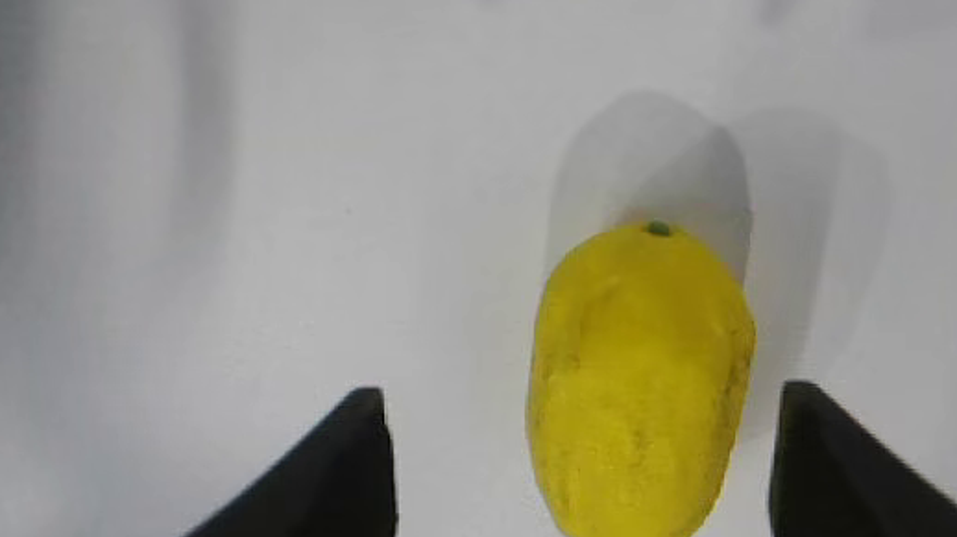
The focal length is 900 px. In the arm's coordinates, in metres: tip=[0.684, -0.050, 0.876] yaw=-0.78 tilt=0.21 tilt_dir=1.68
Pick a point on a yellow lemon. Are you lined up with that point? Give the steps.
Yellow lemon: at (643, 327)
Where the gripper would land: (611, 329)
Gap right in the image ≈ 0.006 m
Gap up in the image ≈ 0.000 m
Image right, in the arm's axes = (cos(yaw), sin(yaw)) = (cos(-0.78), sin(-0.78)) = (0.711, -0.703)
Image up, in the arm's axes = (-sin(yaw), cos(yaw)) = (0.703, 0.711)
Move = gap right × image right + gap up × image up = 0.006 × (0.711, -0.703) + 0.000 × (0.703, 0.711) = (0.004, -0.004) m
Goal = tip + move = (0.684, -0.050) + (0.004, -0.004) = (0.688, -0.054) m
Distance to move = √(0.004² + (-0.004)²) = 0.006 m
Lined up (within 0.02 m)? 0.006 < 0.02, so yes
